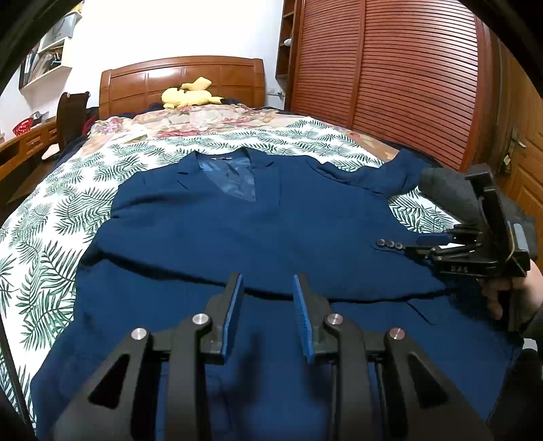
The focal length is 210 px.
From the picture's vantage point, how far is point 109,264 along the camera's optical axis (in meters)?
0.183

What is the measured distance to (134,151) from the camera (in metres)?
0.556

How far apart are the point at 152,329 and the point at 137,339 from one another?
9.8 cm

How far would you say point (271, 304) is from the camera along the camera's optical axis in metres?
0.172

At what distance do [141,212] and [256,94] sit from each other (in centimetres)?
181.4

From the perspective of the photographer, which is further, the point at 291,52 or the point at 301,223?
the point at 291,52

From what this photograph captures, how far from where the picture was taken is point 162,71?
3.862ft

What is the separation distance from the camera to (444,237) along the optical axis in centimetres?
21.3

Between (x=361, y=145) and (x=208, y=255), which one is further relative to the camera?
(x=361, y=145)

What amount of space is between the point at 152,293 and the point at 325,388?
166 millimetres

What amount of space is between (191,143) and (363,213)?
582mm

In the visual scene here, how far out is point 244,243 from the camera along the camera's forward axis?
0.784 feet

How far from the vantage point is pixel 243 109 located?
1.383 m

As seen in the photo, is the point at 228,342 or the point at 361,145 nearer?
the point at 228,342

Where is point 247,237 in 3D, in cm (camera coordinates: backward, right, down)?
(-24.8, -2.6, 1.4)

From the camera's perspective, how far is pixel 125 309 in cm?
14.5

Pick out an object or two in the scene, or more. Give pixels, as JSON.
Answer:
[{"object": "leaf-printed cotton-like bedspread", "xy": [51, 217]}]

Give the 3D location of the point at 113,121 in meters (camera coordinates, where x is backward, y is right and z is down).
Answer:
(-0.991, -1.061, -0.713)
